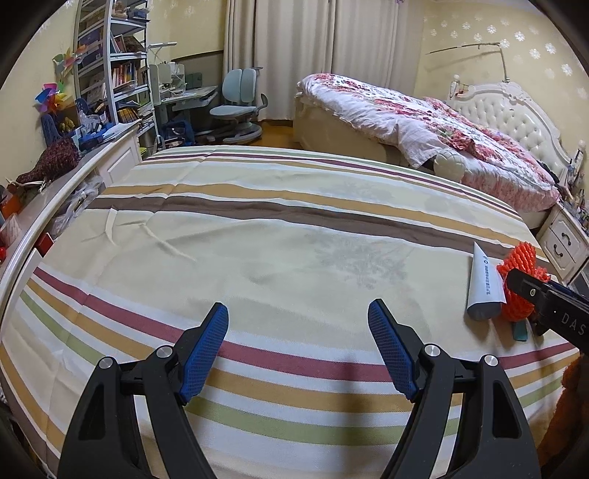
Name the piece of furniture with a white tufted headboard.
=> It is a bed.
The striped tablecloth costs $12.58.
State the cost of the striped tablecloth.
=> The striped tablecloth costs $12.58.
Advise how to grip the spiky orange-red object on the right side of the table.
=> Grip it gently around the middle.
What's the distance to the white tube @ (484,284) from the camera position? Measure in centimeters.
=> 13.9 cm
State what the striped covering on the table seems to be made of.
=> Fabric, or a cloth-like material.
Let me check the distance from point (379,91) to the white tube @ (484,284). Measure in centimeters.
=> 209.4 cm
